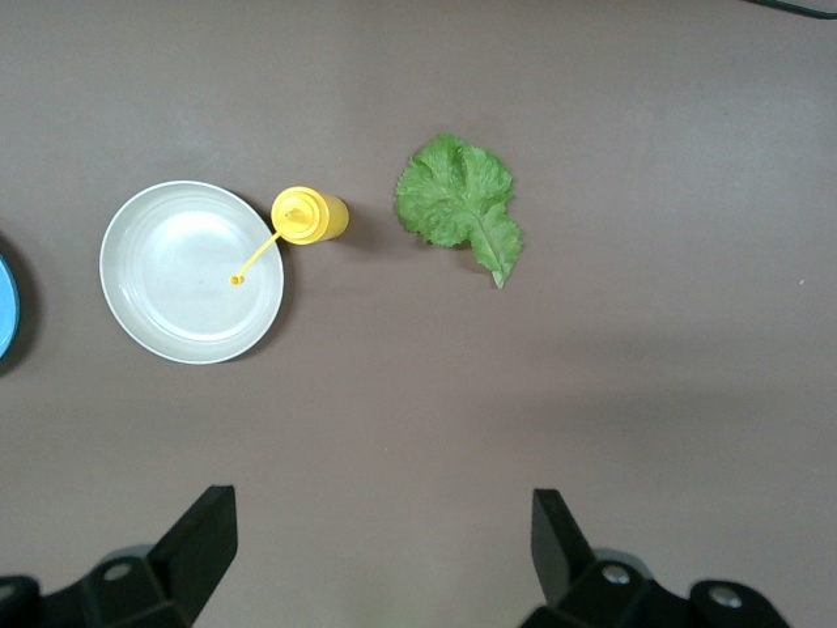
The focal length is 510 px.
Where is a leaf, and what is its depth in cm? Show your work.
Position in the image: (454, 192)
Endpoints: (407, 164), (520, 235)
Size in pixels = sqrt((520 - 407)^2 + (235 - 164)^2) = 133 px
Physical size ≈ 14.4 cm
Depth = focal length * physical size / size in pixels = 510 * 14.4 / 133 = 55.2 cm
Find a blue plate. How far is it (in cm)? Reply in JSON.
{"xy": [9, 306], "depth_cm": 55.8}
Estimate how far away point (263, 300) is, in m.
0.56
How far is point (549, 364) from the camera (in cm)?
58.7
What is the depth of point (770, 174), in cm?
54.8
